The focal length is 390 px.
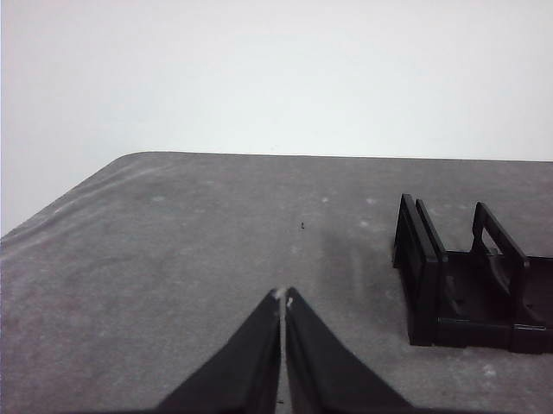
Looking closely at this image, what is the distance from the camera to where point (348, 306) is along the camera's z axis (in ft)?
1.145

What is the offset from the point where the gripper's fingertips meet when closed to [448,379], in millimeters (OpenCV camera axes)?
(116, 92, 156)

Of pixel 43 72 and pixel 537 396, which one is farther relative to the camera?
pixel 43 72

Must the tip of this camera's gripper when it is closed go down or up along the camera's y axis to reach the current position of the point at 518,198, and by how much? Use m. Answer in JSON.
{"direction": "up", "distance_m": 0.042}

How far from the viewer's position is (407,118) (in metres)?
0.706

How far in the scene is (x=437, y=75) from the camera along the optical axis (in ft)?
2.200

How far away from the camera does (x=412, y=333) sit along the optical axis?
308mm

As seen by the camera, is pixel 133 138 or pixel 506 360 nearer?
pixel 506 360

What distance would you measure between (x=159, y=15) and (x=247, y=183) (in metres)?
0.326

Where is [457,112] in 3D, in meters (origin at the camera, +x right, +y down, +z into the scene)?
(0.307, -0.167, 0.694)

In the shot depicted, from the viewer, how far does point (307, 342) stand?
0.088 meters

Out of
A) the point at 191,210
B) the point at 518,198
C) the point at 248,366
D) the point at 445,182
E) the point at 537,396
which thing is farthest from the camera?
the point at 445,182

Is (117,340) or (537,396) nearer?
(537,396)

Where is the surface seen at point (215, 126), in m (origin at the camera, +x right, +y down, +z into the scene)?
(-0.127, -0.153, 0.738)

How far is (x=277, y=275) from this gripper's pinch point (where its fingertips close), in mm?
269

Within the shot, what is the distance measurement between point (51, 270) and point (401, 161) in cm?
56.3

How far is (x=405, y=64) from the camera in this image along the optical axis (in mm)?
666

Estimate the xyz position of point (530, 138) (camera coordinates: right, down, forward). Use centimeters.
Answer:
(44.2, -12.4, 70.4)

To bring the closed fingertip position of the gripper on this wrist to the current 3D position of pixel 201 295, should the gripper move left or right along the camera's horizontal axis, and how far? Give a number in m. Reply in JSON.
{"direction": "left", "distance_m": 0.076}

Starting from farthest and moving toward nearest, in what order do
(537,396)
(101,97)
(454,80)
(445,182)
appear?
1. (101,97)
2. (454,80)
3. (445,182)
4. (537,396)

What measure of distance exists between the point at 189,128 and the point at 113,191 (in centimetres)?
21.5

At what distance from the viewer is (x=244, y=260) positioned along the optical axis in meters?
0.415

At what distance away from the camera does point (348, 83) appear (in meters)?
0.687

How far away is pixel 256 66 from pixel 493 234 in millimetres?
498

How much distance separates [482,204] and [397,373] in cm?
17.8

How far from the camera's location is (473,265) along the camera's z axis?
380 millimetres

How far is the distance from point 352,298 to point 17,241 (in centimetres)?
38.0
